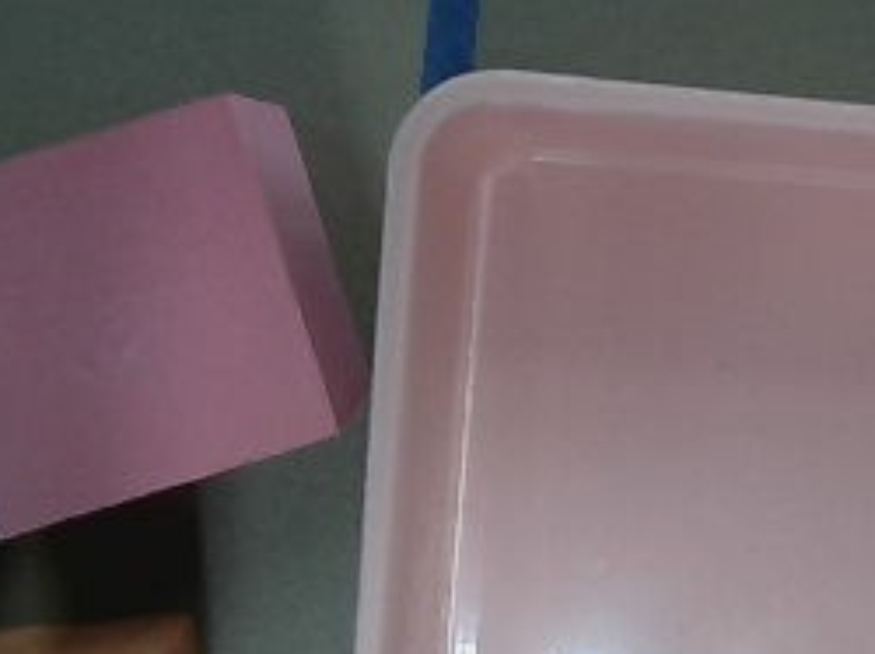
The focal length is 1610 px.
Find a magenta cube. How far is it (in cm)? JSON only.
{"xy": [131, 295], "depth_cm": 26.2}
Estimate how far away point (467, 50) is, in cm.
32.1
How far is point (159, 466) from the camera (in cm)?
26.6
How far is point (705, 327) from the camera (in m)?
0.33
